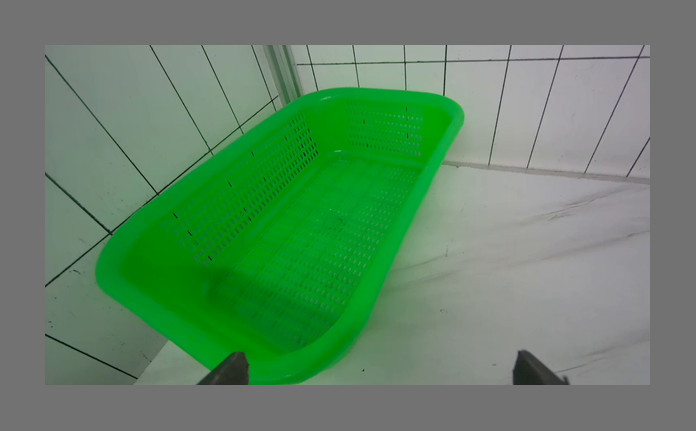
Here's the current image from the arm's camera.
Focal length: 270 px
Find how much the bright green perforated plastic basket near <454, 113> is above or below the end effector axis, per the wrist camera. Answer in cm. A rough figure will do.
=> Up: 4 centimetres
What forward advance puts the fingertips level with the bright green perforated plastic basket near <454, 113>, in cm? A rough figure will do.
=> 27 centimetres
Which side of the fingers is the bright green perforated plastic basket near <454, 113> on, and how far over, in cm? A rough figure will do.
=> Right: 10 centimetres
